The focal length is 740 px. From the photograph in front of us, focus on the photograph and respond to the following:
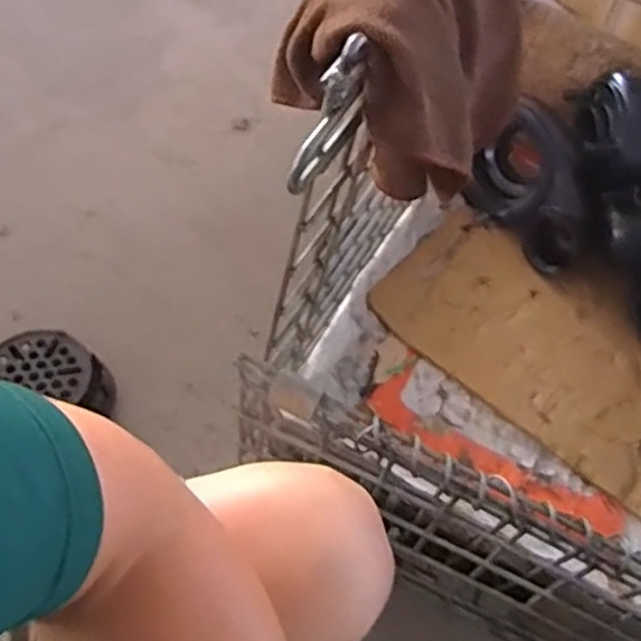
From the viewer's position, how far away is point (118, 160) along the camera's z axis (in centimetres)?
117.4

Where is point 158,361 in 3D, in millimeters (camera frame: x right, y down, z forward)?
(-218, 55, 991)

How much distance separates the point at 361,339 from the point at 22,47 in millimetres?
908

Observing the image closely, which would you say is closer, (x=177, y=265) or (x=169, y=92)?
(x=177, y=265)

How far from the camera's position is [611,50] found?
2.742ft

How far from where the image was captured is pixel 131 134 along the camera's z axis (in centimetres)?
120.4

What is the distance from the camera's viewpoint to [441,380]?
0.80 m

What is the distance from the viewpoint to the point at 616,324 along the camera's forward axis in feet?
2.76

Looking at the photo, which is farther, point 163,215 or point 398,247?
point 163,215

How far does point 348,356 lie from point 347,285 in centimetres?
7.9

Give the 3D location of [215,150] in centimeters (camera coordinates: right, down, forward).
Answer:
(-16.9, -27.3, 117.6)

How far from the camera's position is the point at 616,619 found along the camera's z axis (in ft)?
1.76

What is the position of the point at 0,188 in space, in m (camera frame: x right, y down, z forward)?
(-0.483, -0.199, 1.112)

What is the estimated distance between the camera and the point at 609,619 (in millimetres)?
543

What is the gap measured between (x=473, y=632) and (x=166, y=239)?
0.67 m

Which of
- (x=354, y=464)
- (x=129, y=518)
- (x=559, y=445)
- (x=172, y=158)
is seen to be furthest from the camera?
(x=172, y=158)

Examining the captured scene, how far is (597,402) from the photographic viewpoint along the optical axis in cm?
79.5

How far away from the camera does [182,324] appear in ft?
3.35

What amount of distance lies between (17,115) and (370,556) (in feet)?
3.52

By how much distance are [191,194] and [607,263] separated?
621mm

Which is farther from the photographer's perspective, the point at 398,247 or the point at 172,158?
the point at 172,158

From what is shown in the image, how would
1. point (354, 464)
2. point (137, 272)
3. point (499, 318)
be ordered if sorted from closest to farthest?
point (354, 464), point (499, 318), point (137, 272)

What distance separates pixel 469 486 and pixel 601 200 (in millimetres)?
487
